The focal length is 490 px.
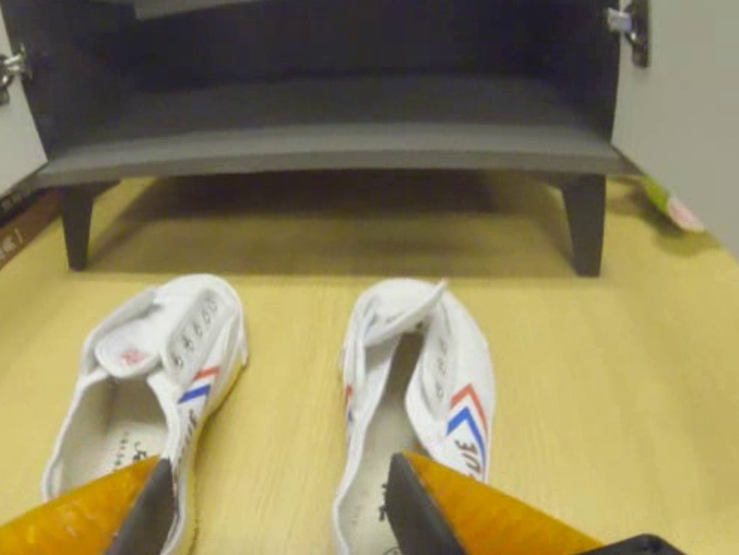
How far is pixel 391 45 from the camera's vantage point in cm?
50.5

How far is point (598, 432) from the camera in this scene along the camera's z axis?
0.868 ft

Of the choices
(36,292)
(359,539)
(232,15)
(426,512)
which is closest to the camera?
(426,512)

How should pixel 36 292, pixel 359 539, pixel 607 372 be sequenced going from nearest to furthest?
pixel 359 539 → pixel 607 372 → pixel 36 292

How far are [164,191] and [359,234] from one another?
10.44 inches

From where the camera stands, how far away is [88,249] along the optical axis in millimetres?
395

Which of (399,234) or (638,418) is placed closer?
(638,418)

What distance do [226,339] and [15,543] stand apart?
0.20m

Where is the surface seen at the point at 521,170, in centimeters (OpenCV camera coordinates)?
(10.9, -8.3, 31.7)

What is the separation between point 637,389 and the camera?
291 mm

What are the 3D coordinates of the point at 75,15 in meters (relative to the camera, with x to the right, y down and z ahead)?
(-0.276, -0.306, 0.341)

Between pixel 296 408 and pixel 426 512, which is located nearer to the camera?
pixel 426 512

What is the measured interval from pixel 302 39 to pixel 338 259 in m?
0.32

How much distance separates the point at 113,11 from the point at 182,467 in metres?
0.54

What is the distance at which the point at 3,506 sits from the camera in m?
0.20

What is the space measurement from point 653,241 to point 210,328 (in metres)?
0.45

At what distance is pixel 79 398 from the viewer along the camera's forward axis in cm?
19.3

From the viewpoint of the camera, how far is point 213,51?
50.6 cm

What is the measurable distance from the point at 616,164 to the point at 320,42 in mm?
379

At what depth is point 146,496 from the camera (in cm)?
11.0

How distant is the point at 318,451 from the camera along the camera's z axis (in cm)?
25.8

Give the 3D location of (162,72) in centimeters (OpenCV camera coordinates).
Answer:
(-25.2, -30.5, 51.9)

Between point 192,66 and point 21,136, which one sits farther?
point 192,66
